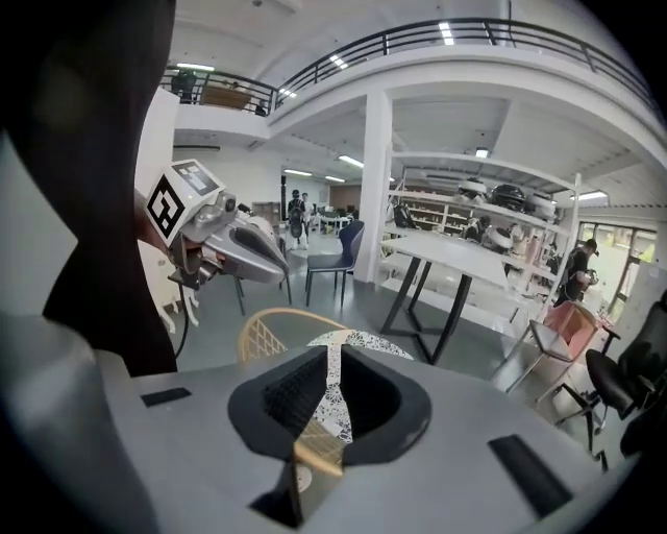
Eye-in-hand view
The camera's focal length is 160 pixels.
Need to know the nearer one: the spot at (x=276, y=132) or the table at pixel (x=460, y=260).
the table at pixel (x=460, y=260)

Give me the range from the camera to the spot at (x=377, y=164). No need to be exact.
roughly 1.4 m

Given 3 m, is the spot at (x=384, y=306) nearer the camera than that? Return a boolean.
true

